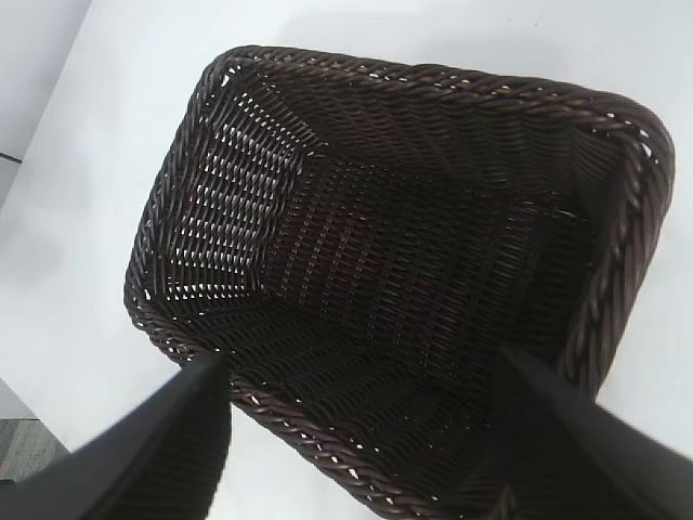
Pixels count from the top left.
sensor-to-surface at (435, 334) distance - 328mm
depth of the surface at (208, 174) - 369mm
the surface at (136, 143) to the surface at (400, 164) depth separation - 188mm
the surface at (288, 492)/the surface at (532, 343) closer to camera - the surface at (532, 343)
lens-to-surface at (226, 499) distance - 375mm
